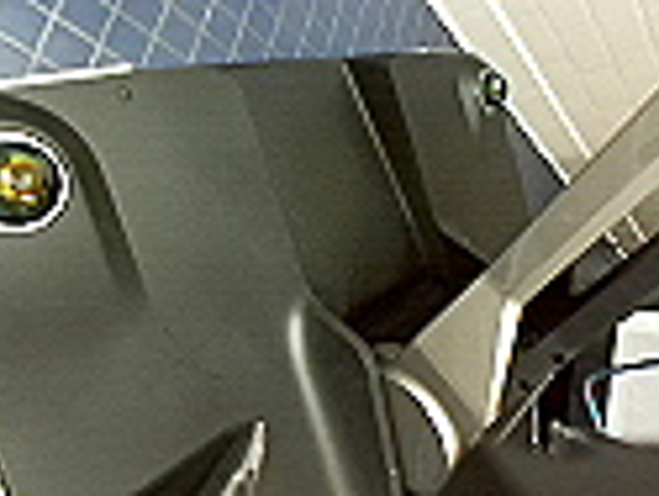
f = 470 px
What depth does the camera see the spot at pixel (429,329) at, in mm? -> 344mm
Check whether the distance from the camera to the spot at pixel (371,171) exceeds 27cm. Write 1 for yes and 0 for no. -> 1
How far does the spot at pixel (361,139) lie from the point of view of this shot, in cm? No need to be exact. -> 51cm
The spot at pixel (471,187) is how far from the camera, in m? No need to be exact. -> 0.59m
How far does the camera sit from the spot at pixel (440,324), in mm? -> 340mm
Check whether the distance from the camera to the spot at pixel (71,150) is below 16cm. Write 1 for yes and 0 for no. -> 0
